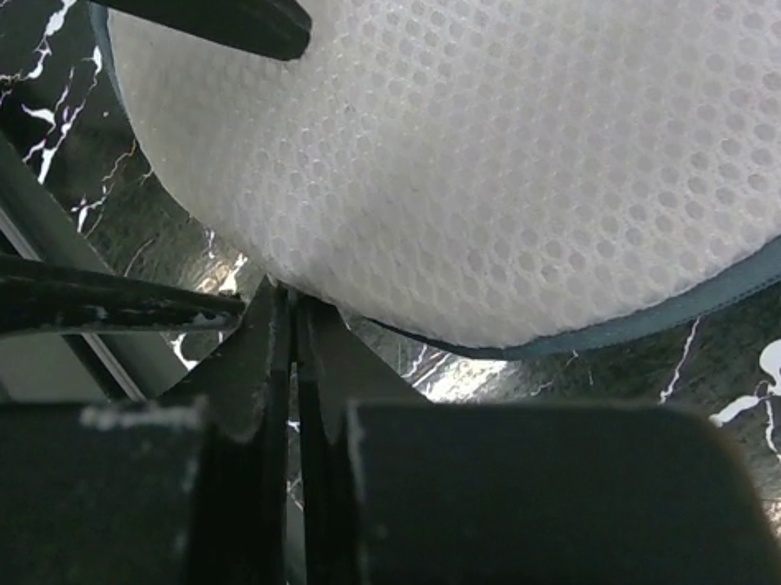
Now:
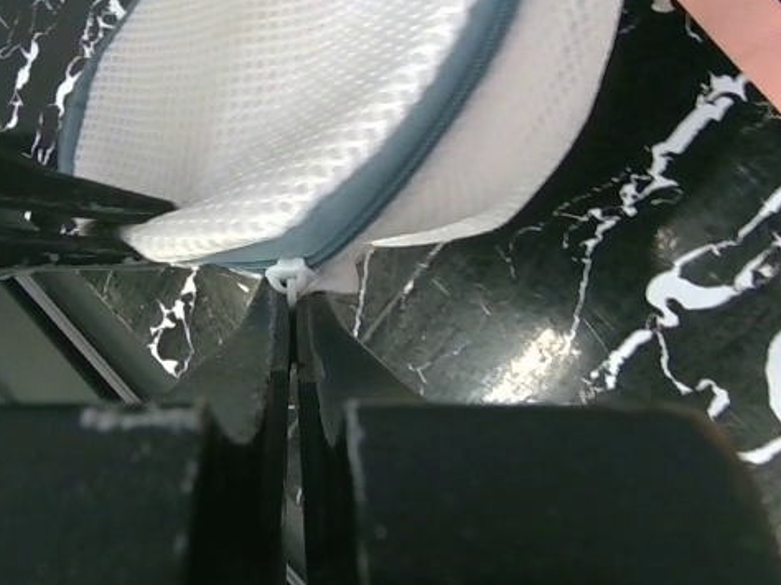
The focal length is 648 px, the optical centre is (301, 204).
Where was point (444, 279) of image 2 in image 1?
hidden
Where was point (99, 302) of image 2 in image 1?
hidden
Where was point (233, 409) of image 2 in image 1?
on the gripper
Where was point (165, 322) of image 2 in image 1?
hidden
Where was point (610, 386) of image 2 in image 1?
hidden
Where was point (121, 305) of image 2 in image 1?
hidden
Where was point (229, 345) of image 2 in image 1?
on the gripper
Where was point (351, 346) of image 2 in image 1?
on the gripper
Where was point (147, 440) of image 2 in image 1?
on the gripper
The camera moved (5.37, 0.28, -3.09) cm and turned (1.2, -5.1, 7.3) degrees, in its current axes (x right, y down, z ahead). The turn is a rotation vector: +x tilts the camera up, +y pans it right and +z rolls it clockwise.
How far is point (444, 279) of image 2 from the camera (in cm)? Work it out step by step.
Match in image 1: hidden, so can't triangulate
Depth ≈ 26.1 cm
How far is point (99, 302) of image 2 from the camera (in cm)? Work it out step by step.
Match in image 1: hidden, so can't triangulate
Depth ≈ 34.8 cm
